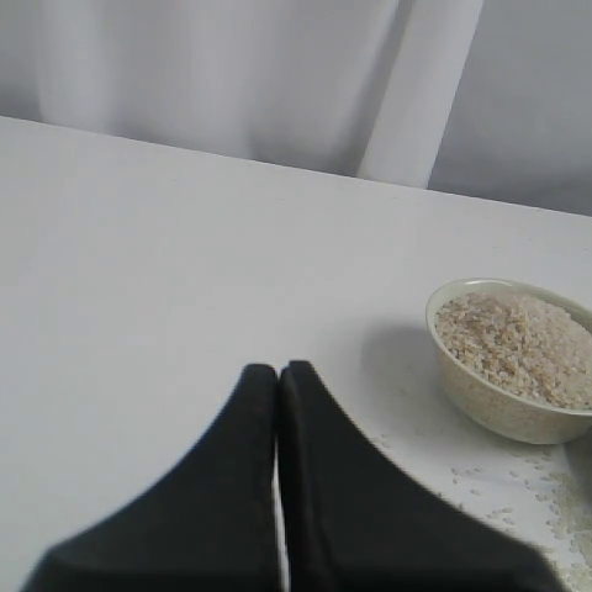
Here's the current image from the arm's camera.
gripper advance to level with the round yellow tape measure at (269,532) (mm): Not in frame.
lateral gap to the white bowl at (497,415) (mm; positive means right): +125
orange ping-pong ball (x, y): Orange ping-pong ball not found.
